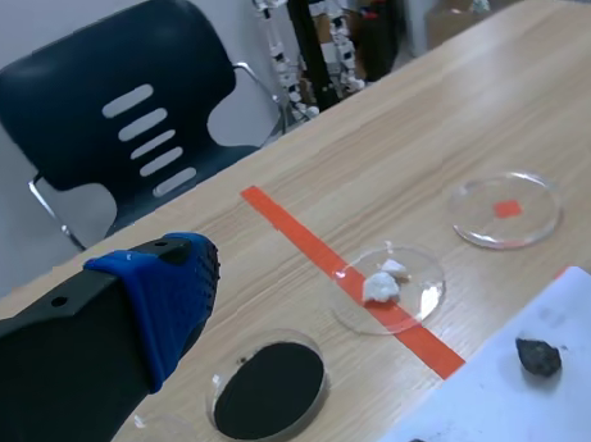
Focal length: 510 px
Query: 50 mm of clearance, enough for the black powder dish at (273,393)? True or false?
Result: false
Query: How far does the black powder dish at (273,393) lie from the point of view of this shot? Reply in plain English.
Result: Close to 347 mm.
